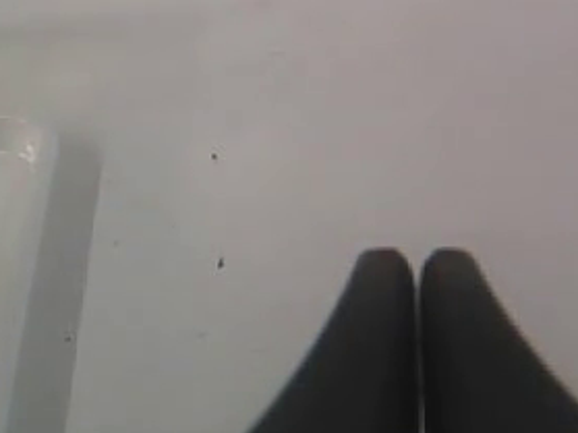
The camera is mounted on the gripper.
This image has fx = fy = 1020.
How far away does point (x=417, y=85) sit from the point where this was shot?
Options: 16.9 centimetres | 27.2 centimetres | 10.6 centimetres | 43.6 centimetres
43.6 centimetres
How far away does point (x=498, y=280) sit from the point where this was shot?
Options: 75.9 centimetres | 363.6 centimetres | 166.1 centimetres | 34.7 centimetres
34.7 centimetres
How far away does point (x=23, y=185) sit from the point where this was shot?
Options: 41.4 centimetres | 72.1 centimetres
41.4 centimetres
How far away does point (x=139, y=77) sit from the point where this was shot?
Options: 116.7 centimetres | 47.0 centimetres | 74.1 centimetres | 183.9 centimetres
47.0 centimetres
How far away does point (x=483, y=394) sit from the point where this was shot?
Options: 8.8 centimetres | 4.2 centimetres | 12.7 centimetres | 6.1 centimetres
8.8 centimetres
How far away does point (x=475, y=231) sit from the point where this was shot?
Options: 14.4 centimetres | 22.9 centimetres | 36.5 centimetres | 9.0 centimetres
36.5 centimetres
